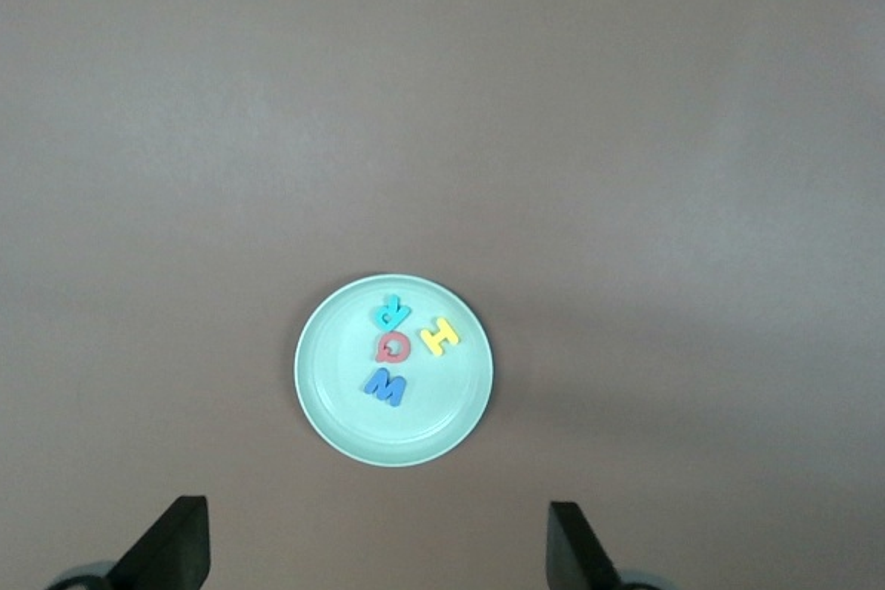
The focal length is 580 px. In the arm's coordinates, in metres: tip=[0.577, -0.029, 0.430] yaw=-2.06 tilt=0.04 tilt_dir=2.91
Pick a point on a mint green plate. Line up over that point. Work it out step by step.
Mint green plate: pixel (442, 403)
Going straight down, the gripper lands at: (401, 322)
Error right in the picture ≈ 0.040 m
Error up in the picture ≈ -0.088 m
Picture right, in the arm's axes = (cos(yaw), sin(yaw)) = (cos(-2.06), sin(-2.06)) = (-0.470, -0.883)
Picture up, in the arm's axes = (-sin(yaw), cos(yaw)) = (0.883, -0.470)
Move = error right × picture right + error up × picture up = 0.040 × (-0.470, -0.883) + (-0.088) × (0.883, -0.470) = (-0.097, 0.006) m
Target = tip + move = (0.577, -0.029) + (-0.097, 0.006) = (0.480, -0.023) m
Length of the move = √((-0.097)² + 0.006²) = 0.097 m
Lined up before moving (within 0.02 m)? 0.097 ≥ 0.02, so no
